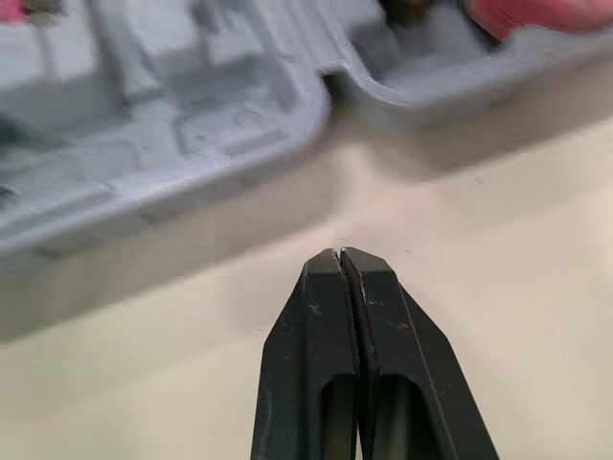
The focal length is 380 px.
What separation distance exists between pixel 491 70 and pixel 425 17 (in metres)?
0.031

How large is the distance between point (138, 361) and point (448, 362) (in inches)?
2.92

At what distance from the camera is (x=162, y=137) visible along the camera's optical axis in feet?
0.344

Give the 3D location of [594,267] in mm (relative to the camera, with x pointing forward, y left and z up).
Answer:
(103, -79, -10)

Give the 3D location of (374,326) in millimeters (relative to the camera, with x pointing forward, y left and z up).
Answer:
(65, -11, -16)

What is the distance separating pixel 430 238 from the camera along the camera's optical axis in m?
0.104

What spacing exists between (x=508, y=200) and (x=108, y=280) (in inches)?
4.41

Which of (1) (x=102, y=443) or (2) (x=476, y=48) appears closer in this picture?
(1) (x=102, y=443)

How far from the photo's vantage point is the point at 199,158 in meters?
0.089

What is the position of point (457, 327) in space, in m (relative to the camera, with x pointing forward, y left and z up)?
(0.096, -0.038, -0.025)

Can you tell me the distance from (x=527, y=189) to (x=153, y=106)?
0.109 meters

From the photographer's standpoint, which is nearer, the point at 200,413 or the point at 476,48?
the point at 200,413

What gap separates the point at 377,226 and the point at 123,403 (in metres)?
0.079

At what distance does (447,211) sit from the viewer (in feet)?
0.348

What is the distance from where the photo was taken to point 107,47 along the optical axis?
104 millimetres

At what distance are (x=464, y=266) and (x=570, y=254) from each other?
3.1 centimetres

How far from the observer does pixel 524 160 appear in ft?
0.361

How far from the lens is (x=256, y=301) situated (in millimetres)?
98

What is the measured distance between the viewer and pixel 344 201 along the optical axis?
0.105 m

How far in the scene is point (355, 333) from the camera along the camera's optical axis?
0.066 meters
